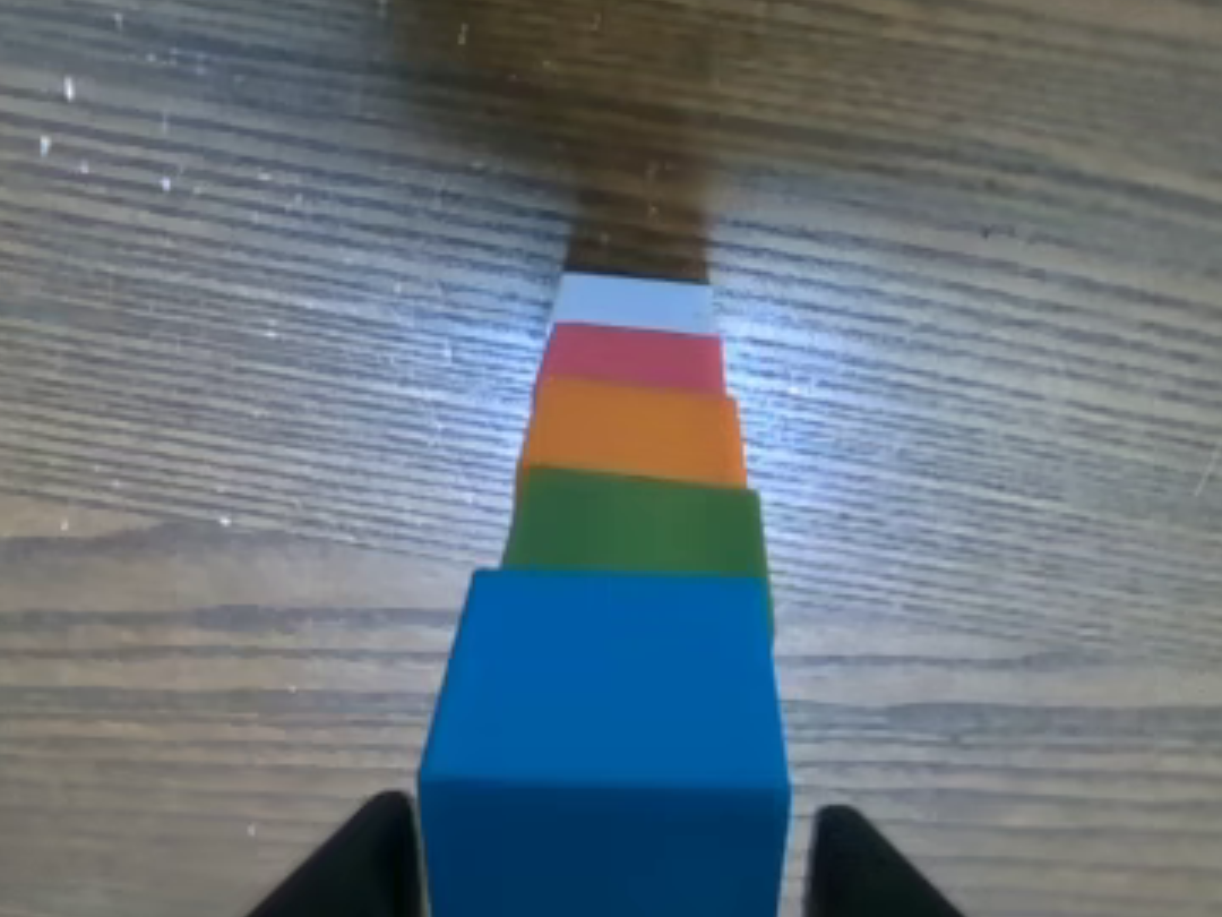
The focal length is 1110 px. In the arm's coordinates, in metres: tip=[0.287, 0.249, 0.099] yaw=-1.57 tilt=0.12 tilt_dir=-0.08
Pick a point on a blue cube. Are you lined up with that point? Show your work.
Blue cube: at (609, 714)
Spot straight below the gripper: (617, 849)
Error right in the image ≈ 0.001 m
Error up in the image ≈ 0.019 m
Image right, in the arm's axes = (cos(yaw), sin(yaw)) = (cos(-1.57), sin(-1.57)) = (0.001, -1.000)
Image up, in the arm's axes = (-sin(yaw), cos(yaw)) = (1.000, 0.001)
Move = error right · image right + error up · image up = 0.001 · (0.001, -1.000) + 0.019 · (1.000, 0.001) = (0.019, -0.001) m
Target = tip + move = (0.287, 0.249) + (0.019, -0.001) = (0.306, 0.248) m
Length of the move = √(0.019² + (-0.001)²) = 0.019 m
Lined up (within 0.02 m)? 0.019 < 0.02, so yes
